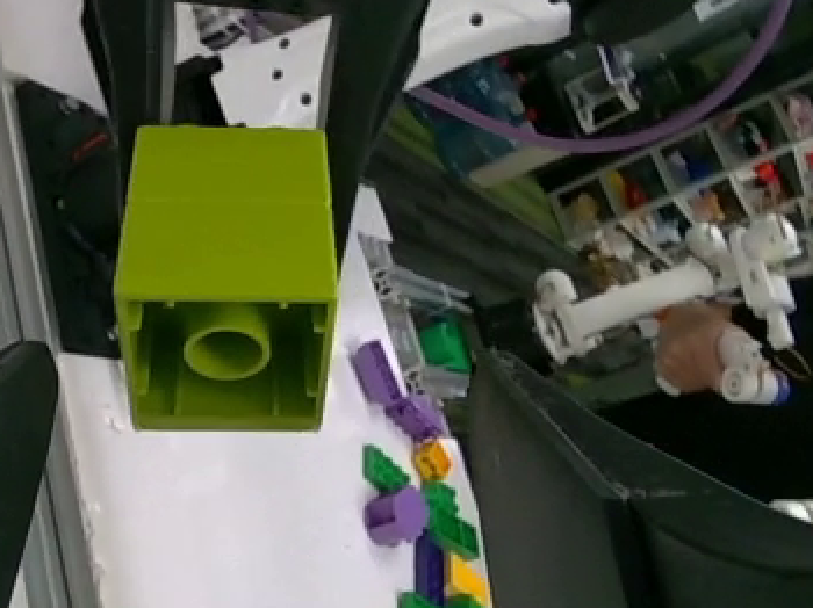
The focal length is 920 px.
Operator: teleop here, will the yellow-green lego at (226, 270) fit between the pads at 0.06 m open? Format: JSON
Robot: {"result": true}
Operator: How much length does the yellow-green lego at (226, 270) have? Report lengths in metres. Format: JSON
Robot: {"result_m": 0.050}
